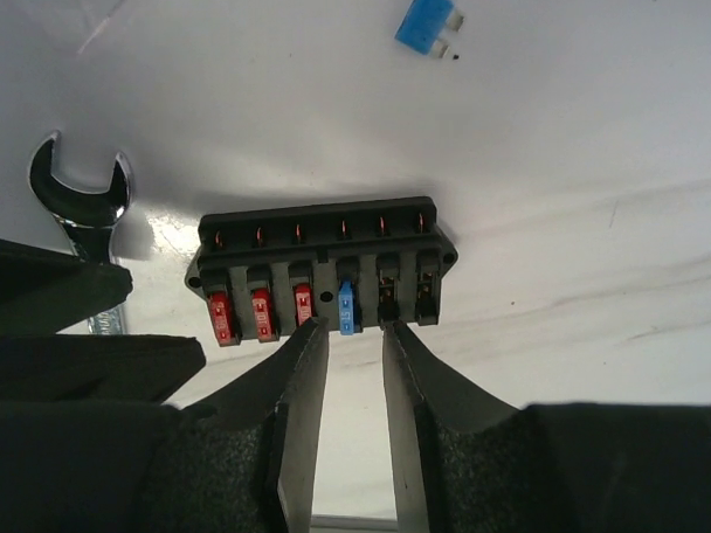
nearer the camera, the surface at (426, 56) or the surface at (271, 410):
surface at (271, 410)
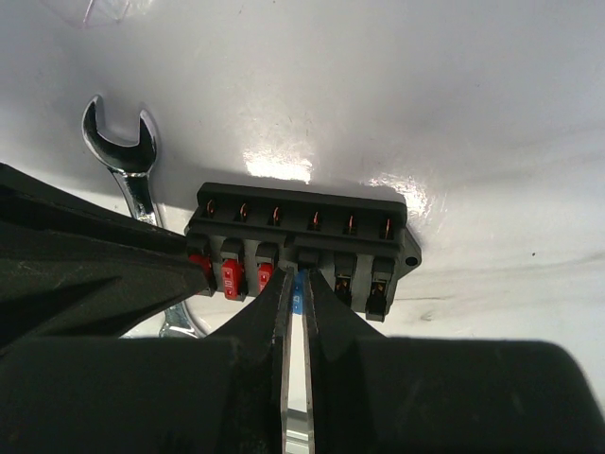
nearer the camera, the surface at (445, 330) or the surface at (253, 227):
surface at (253, 227)
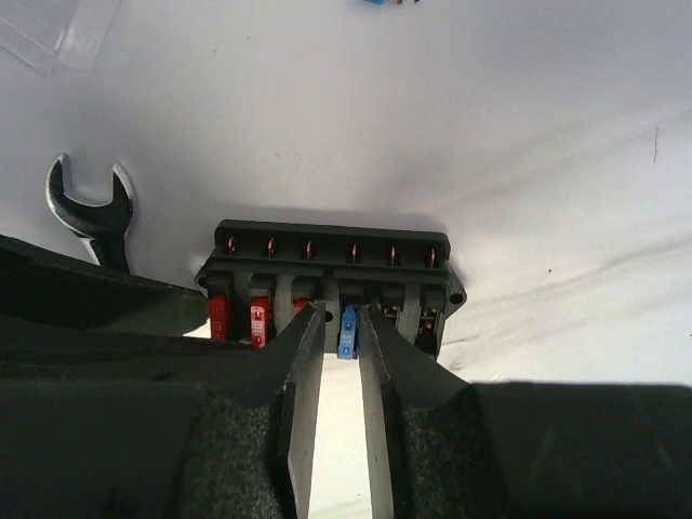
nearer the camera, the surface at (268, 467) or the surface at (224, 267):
surface at (268, 467)
